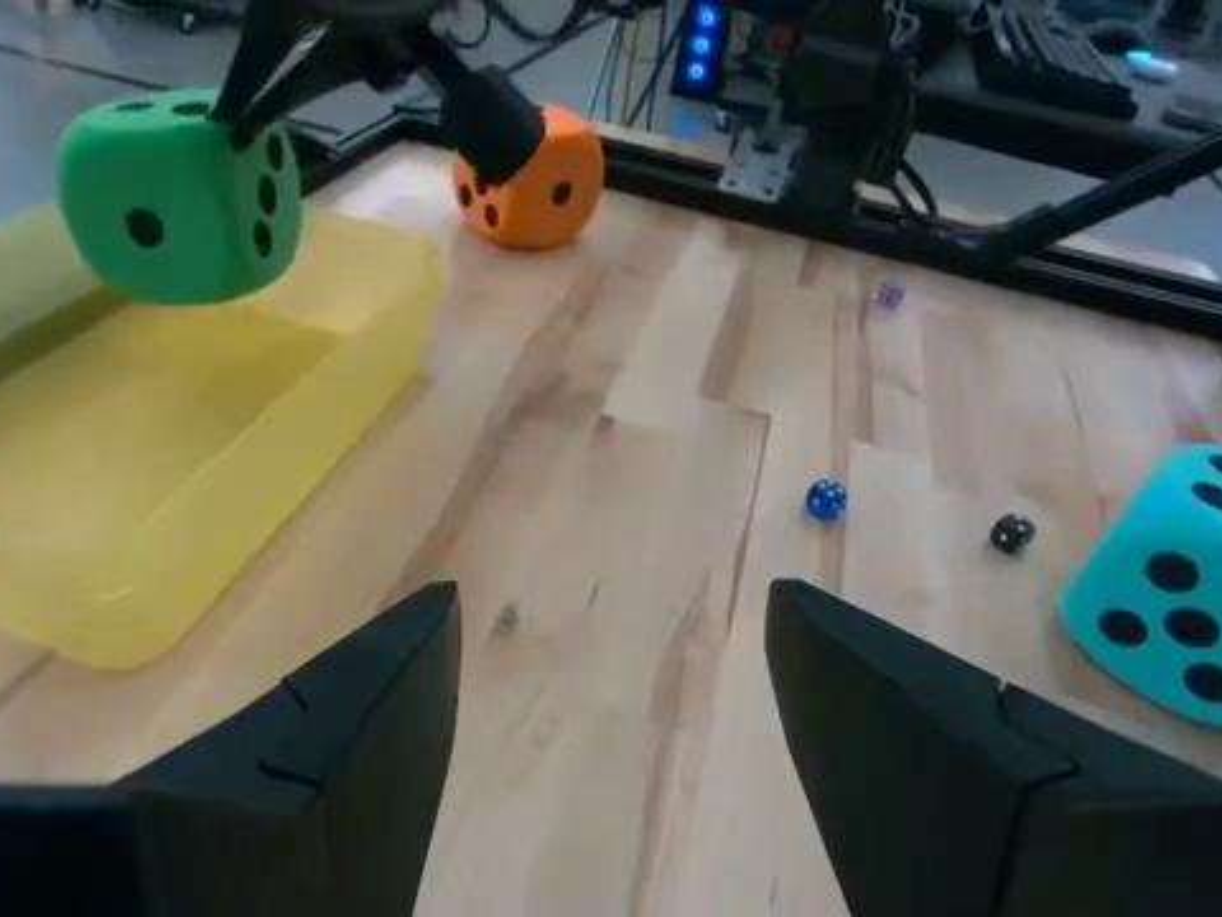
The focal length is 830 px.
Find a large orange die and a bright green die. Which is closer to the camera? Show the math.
Large orange die: pixel (530, 212), depth ≈ 56.3 cm
Bright green die: pixel (179, 205), depth ≈ 34.8 cm
Depths: 34.8 < 56.3
Closer: bright green die
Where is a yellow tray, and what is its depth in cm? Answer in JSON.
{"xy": [39, 447], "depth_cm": 36.1}
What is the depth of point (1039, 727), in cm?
6.6
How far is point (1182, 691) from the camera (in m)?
0.314
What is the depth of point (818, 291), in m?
0.594
